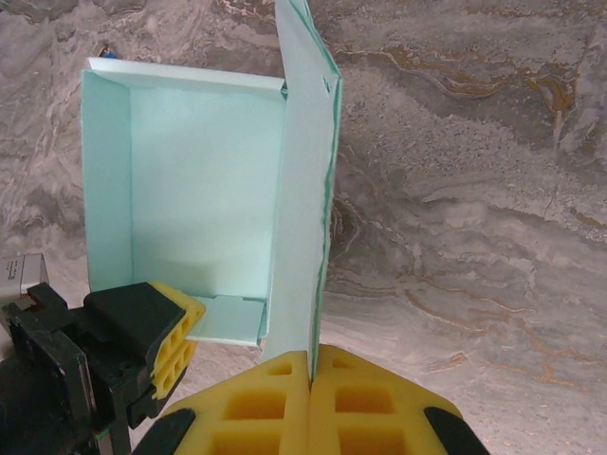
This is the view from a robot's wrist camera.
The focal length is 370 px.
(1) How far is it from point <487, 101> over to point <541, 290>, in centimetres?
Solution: around 11.8 cm
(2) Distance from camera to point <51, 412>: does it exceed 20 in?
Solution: nope
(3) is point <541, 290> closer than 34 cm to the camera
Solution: yep
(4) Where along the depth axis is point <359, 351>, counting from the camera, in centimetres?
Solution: around 25.5 cm
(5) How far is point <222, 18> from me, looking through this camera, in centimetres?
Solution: around 34.9 cm
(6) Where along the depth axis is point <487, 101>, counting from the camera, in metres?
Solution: around 0.229 m
